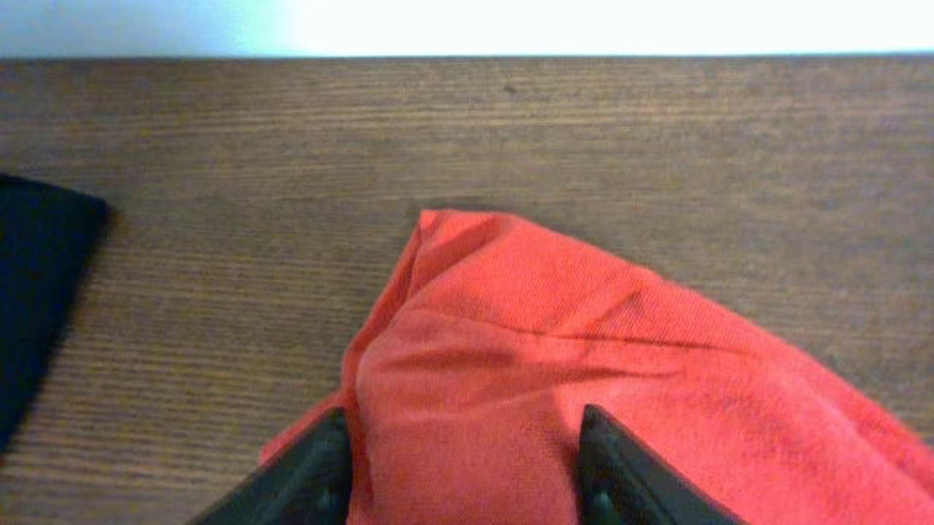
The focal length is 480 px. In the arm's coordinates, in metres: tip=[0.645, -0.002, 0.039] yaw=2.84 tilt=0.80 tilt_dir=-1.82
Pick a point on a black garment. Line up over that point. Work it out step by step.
Black garment: at (53, 218)
Spot straight below the gripper: (464, 430)
Error right in the picture ≈ -0.140 m
Error up in the picture ≈ 0.065 m
Picture right, in the arm's axes = (cos(yaw), sin(yaw)) = (cos(2.84), sin(2.84)) = (-0.955, 0.297)
Picture up, in the arm's axes = (-sin(yaw), cos(yaw)) = (-0.297, -0.955)
Move = error right × picture right + error up × picture up = -0.140 × (-0.955, 0.297) + 0.065 × (-0.297, -0.955) = (0.114, -0.104) m
Target = tip + move = (0.645, -0.002) + (0.114, -0.104) = (0.759, -0.106) m
Length of the move = √(0.114² + (-0.104)²) = 0.154 m
Lined up before the move (within 0.02 m)? 0.154 ≥ 0.02, so no
